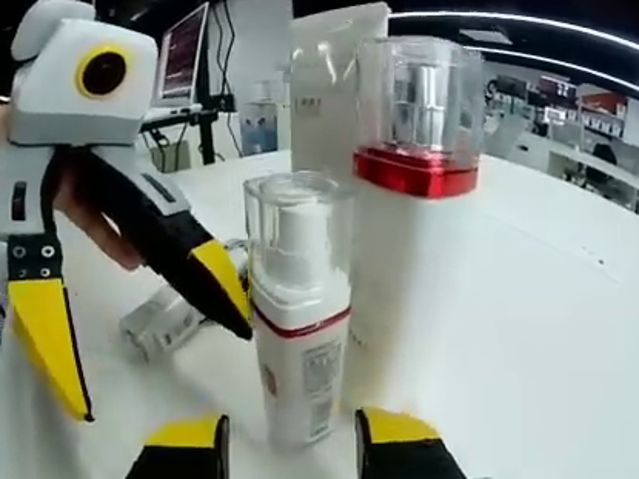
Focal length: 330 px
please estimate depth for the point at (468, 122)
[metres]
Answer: 0.093 m.
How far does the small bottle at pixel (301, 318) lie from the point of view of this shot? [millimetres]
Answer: 93 mm.
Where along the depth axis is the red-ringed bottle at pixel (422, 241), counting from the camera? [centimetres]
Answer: 9.9 cm.
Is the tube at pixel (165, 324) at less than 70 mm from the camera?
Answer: Nope.
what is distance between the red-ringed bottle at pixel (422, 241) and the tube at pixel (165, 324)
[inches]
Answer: 6.2 in.
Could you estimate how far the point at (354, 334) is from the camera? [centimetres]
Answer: 13.5 cm.
